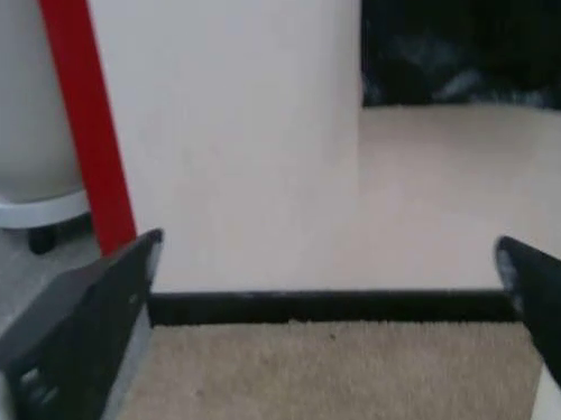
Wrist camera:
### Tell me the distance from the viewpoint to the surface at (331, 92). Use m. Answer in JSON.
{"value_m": 0.519}

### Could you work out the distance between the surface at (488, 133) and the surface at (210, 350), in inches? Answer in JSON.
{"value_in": 20.2}

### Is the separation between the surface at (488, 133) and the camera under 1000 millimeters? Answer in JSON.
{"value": true}

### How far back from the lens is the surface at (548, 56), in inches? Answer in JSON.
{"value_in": 16.7}

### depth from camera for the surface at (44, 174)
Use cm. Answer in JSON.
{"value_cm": 83.1}

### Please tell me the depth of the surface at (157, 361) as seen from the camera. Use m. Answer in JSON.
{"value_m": 0.621}

